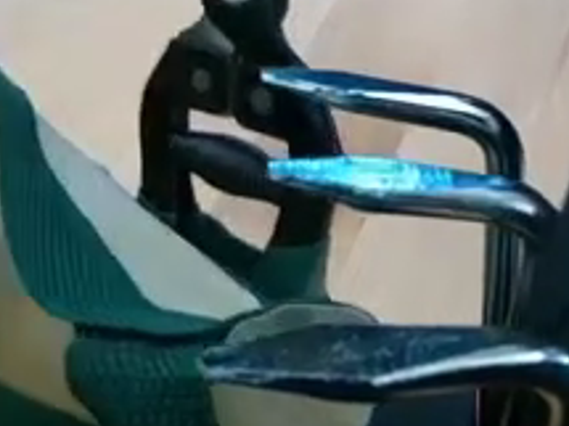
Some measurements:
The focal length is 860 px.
closer to camera: the spot at pixel (123, 33) or the spot at pixel (75, 400)?
=> spot at pixel (75, 400)
How far is the spot at pixel (414, 263) from where the picture was taken? Measure in inches. No need to be exact. Just the number.
=> 11
Relative to the camera, is the spot at pixel (56, 318) farther off than the spot at pixel (377, 64)?
=> no
